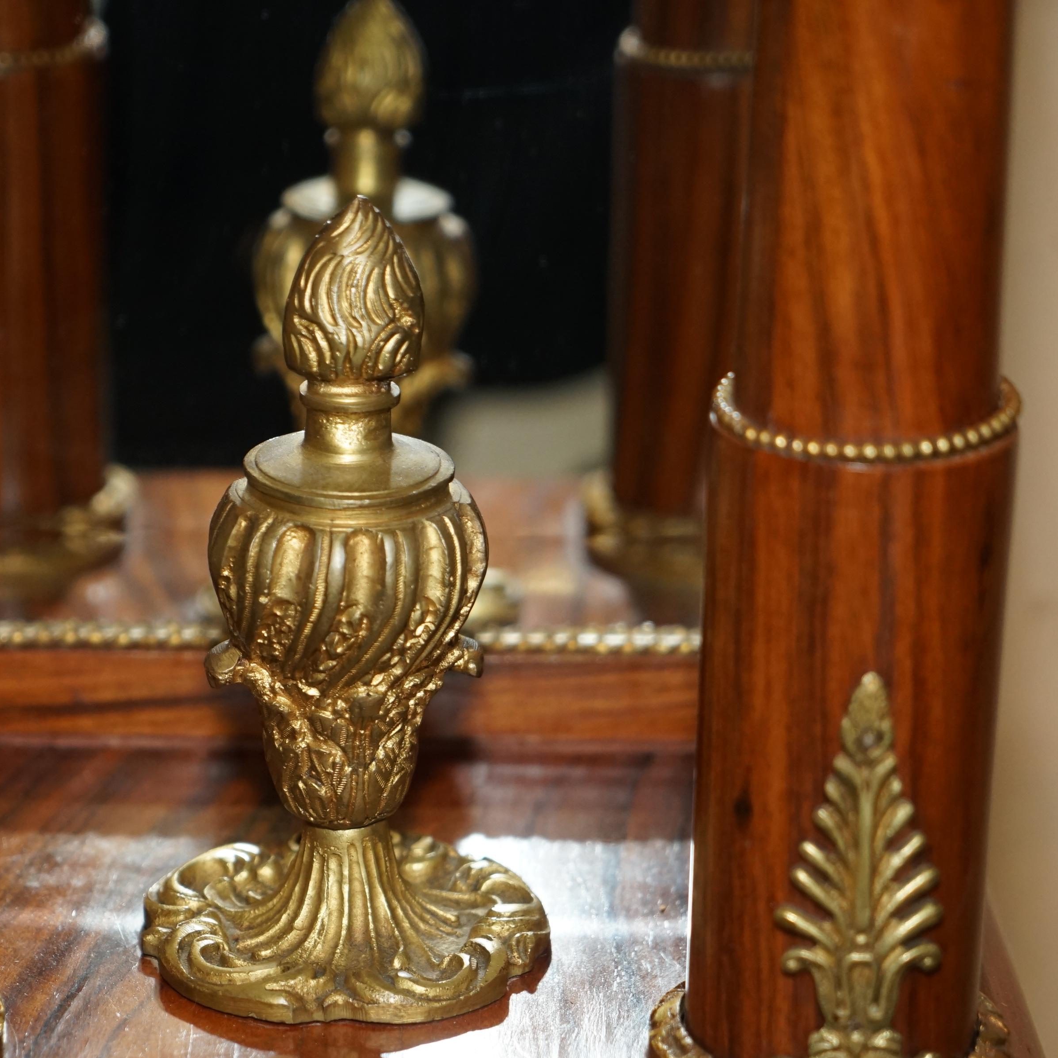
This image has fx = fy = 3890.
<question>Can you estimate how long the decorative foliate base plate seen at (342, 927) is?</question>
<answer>3.5 in.</answer>
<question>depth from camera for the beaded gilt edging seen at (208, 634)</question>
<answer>38.3 in.</answer>
